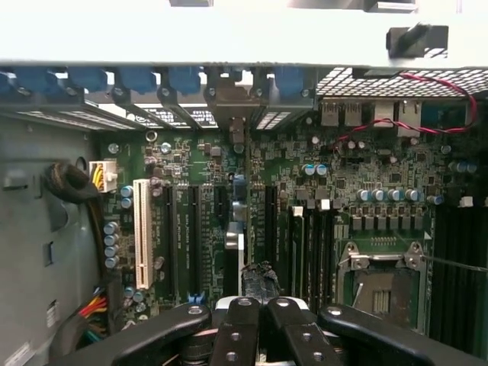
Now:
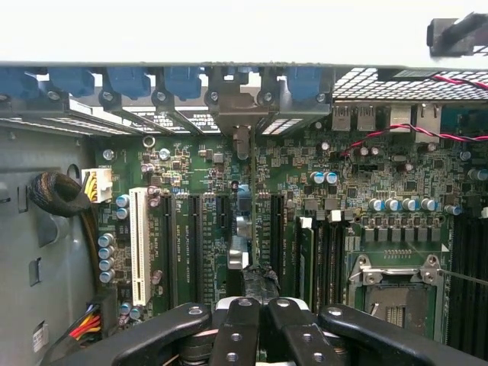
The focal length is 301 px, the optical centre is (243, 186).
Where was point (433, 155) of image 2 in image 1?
[416, 149]
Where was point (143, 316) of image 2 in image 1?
[146, 300]
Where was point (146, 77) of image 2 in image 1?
[152, 75]
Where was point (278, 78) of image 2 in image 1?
[268, 76]
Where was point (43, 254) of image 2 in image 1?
[55, 238]
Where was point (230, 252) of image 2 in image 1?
[227, 235]
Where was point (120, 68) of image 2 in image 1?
[130, 67]
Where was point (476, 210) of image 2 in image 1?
[455, 199]
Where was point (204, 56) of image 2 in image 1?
[204, 57]
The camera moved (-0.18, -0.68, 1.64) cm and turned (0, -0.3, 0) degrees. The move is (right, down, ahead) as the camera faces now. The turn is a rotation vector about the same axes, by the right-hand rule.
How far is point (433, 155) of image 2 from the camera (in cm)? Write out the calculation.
Same point in image 1: (416, 149)
Lens distortion: small
With the camera's turn undone = (416, 149) rotated by (0, 0.3, 0) degrees = (418, 149)
Parallax in x = 418 - 433 = -15 px
Pixels from centre = 418 - 243 = 175 px
Depth = (focal length × move right - pixels from centre × move ahead) / parallax = (301 × (-0.18) - 175 × 1.64) / (-15) = (-54.18 - 287) / (-15) = -341.18 / (-15) = 22.7 cm
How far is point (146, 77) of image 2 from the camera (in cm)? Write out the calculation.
Same point in image 1: (152, 75)
Lens distortion: small
With the camera's turn undone = (152, 75) rotated by (0, 0.3, 0) degrees = (154, 75)
Parallax in x = 154 - 146 = 8 px, too small to triangulate
Estimated depth ≈ 10.6 cm
